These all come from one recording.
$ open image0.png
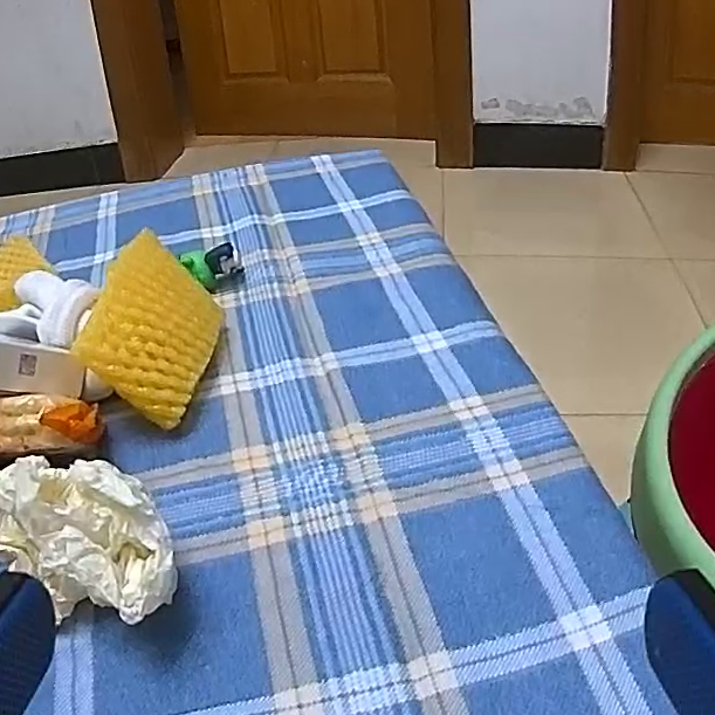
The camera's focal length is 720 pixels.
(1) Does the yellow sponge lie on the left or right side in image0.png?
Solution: left
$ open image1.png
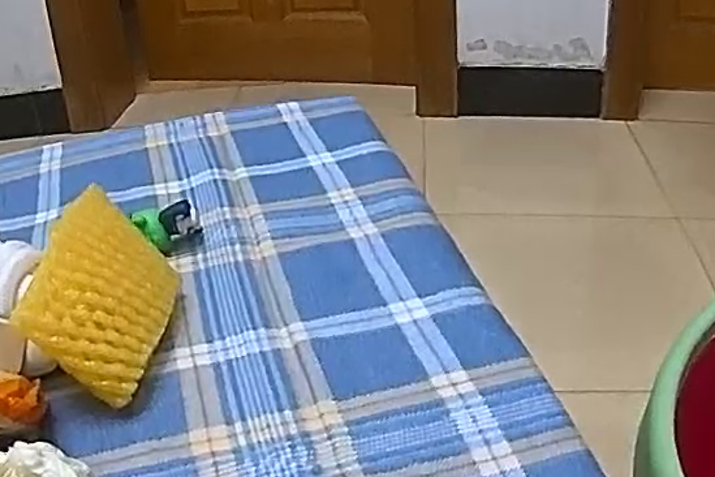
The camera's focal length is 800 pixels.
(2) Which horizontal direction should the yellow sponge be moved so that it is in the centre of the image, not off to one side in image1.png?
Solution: right
